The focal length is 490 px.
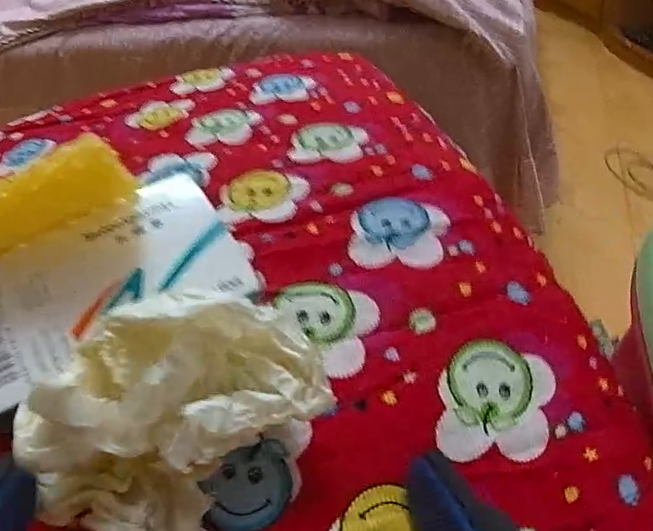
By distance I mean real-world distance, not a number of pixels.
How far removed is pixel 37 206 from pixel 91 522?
0.279ft

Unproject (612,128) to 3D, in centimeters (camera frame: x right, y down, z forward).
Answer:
(100.1, -48.2, 143.1)

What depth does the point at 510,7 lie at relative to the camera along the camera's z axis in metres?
0.64

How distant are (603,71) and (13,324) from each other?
2347mm

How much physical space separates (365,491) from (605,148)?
156.5 cm

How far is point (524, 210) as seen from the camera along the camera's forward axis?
0.76 m

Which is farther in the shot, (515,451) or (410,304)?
(410,304)

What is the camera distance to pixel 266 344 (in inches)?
4.21

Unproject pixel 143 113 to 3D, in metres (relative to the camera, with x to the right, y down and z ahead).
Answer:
(-0.106, -0.095, 0.272)

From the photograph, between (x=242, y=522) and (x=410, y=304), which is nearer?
(x=242, y=522)

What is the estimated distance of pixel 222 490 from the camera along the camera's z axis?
0.12 metres

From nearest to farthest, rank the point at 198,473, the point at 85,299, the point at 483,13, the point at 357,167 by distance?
the point at 198,473
the point at 85,299
the point at 357,167
the point at 483,13

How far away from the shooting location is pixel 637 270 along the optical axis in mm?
161

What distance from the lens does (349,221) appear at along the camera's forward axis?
0.613ft

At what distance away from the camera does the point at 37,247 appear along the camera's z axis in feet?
0.42

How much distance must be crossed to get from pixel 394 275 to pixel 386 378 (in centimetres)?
4.0

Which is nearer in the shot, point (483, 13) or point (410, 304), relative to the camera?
point (410, 304)

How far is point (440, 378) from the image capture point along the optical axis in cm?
13.8

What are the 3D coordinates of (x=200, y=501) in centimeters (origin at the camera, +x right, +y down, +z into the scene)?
(-2.8, 5.6, 10.4)

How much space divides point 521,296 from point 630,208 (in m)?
1.24

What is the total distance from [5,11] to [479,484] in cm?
152.5

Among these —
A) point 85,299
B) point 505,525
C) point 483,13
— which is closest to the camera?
point 505,525

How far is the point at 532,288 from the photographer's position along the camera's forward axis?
0.531ft
